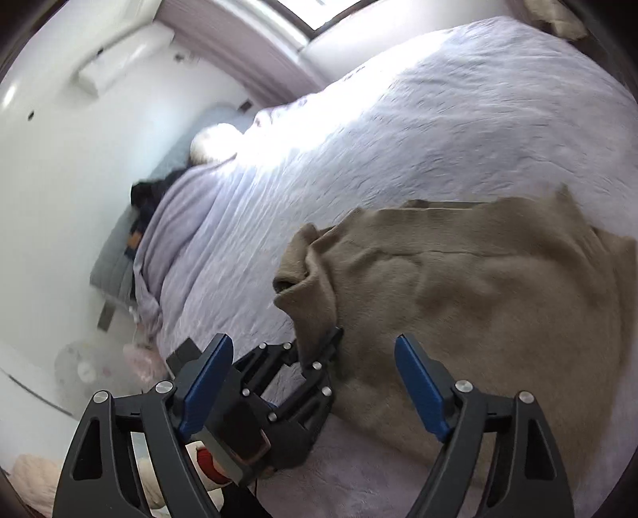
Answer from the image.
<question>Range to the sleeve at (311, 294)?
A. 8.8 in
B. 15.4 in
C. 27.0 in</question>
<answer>A.</answer>
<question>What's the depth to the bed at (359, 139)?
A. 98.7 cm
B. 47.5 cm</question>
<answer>B.</answer>
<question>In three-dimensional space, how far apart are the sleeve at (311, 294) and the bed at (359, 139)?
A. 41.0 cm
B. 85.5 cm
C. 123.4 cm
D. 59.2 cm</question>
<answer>A.</answer>
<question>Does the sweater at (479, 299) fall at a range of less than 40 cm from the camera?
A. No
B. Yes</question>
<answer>B.</answer>
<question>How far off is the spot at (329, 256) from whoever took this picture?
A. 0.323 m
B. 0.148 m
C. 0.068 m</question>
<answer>A.</answer>
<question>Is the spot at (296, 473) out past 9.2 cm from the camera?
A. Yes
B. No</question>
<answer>A.</answer>
